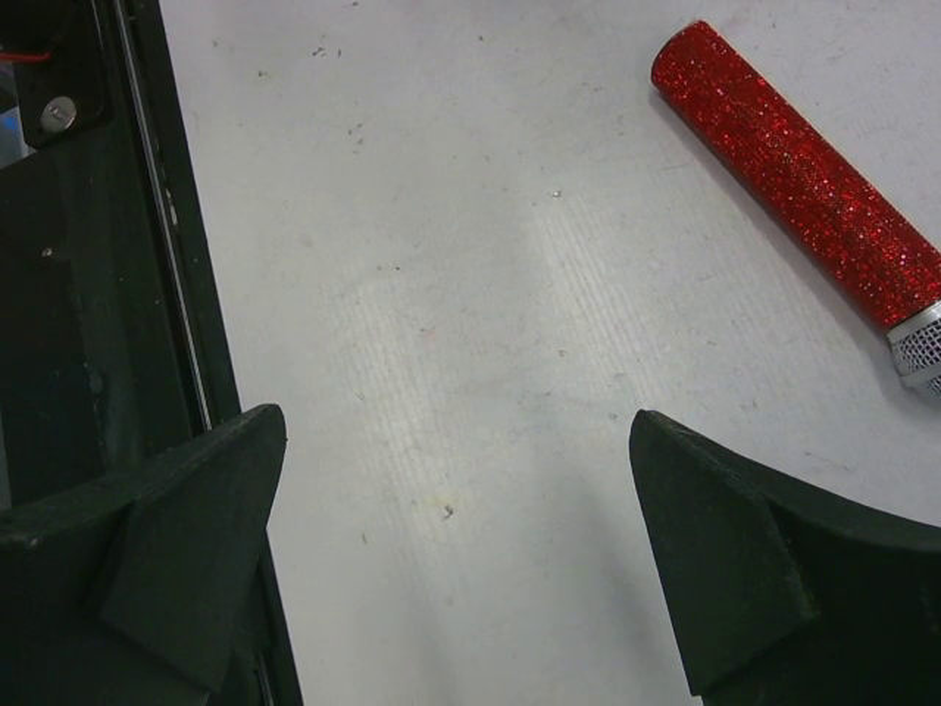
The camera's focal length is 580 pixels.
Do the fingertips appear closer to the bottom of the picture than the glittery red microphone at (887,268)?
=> yes
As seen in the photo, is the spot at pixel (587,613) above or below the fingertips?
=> below
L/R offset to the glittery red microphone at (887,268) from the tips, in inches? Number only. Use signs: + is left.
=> -7.6
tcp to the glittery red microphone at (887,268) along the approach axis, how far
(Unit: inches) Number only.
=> 4.5
